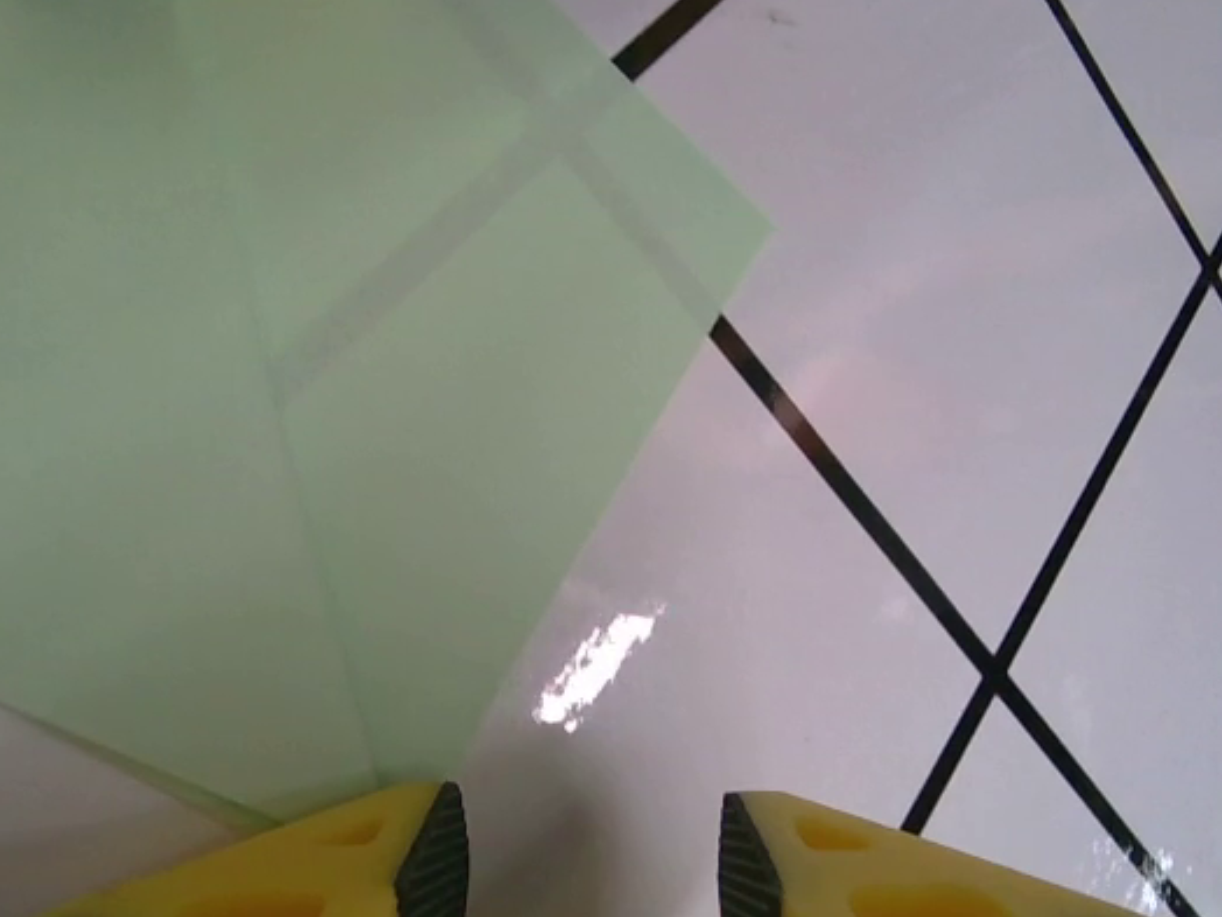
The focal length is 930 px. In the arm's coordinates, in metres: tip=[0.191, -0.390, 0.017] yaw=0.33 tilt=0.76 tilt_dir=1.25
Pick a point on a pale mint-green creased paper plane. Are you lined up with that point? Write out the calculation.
Pale mint-green creased paper plane: at (285, 281)
Going straight down, the gripper lands at: (548, 815)
Gap right in the picture ≈ -0.031 m
Gap up in the picture ≈ 0.055 m
Picture right, in the arm's axes = (cos(yaw), sin(yaw)) = (cos(0.33), sin(0.33)) = (0.946, 0.324)
Picture up, in the arm's axes = (-sin(yaw), cos(yaw)) = (-0.324, 0.946)
Move = gap right × picture right + gap up × picture up = -0.031 × (0.946, 0.324) + 0.055 × (-0.324, 0.946) = (-0.047, 0.042) m
Target = tip + move = (0.191, -0.390) + (-0.047, 0.042) = (0.144, -0.348) m
Length of the move = √((-0.047)² + 0.042²) = 0.063 m
Lined up (within 0.02 m)? 0.063 ≥ 0.02, so no
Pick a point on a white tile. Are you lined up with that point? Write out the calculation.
White tile: at (964, 292)
Going straight down, the gripper lands at: (548, 815)
Gap right in the picture ≈ 0.070 m
Gap up in the picture ≈ 0.071 m
Picture right, in the arm's axes = (cos(yaw), sin(yaw)) = (cos(0.33), sin(0.33)) = (0.946, 0.324)
Picture up, in the arm's axes = (-sin(yaw), cos(yaw)) = (-0.324, 0.946)
Move = gap right × picture right + gap up × picture up = 0.070 × (0.946, 0.324) + 0.071 × (-0.324, 0.946) = (0.043, 0.090) m
Target = tip + move = (0.191, -0.390) + (0.043, 0.090) = (0.234, -0.300) m
Length of the move = √(0.043² + 0.090²) = 0.100 m
Lined up (within 0.02 m)? 0.100 ≥ 0.02, so no
